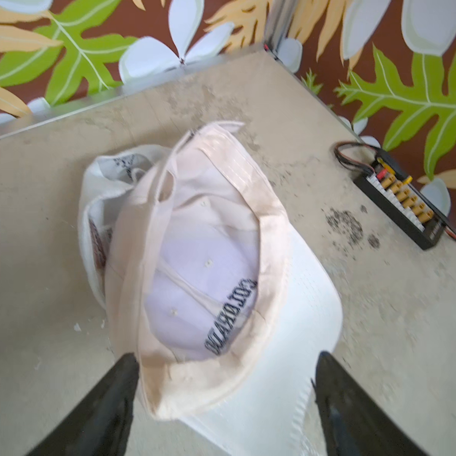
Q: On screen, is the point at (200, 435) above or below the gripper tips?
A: below
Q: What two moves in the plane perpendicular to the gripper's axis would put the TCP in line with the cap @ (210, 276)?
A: 2.0 cm left; 8.1 cm down
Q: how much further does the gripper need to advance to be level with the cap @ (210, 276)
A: 15.8 cm
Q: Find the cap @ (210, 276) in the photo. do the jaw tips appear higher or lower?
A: lower
